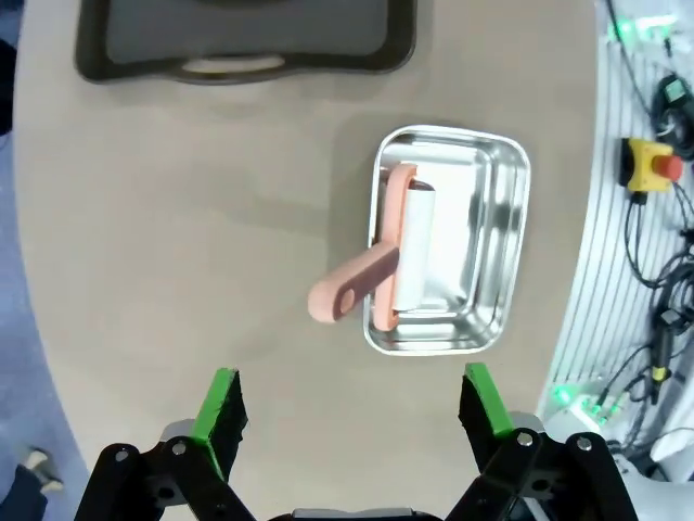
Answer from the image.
From pixel (52,25), how far is pixel (367,306)? (in centimeters)
Straight line: 40.3 centimetres.

Estimate the distance that separates pixel (204,494) and pixel (642,162). (in centimeters)
approx 63.1 centimetres

Estimate the camera's range to pixel (190,447). (in centimeters)
About 9.3 centimetres from the camera.

Ranking pixel (432,408) and pixel (52,25) by distance from the camera, which comes out farther?
Pixel (432,408).

